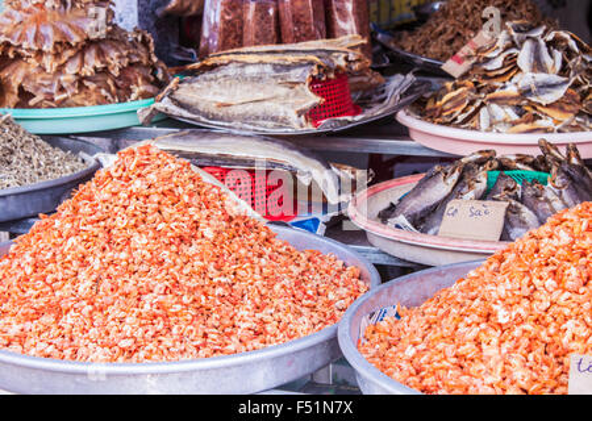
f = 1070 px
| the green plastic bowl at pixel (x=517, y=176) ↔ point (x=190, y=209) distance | 0.57 m |
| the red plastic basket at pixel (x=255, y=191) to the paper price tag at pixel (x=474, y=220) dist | 0.42 m |
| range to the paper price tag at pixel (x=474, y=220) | 1.58 m |
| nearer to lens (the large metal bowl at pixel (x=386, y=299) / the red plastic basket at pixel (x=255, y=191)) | the large metal bowl |
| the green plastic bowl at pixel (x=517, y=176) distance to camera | 1.72 m |
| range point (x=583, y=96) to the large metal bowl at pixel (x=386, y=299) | 0.67 m |
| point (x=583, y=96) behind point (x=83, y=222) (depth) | 0.42 m |
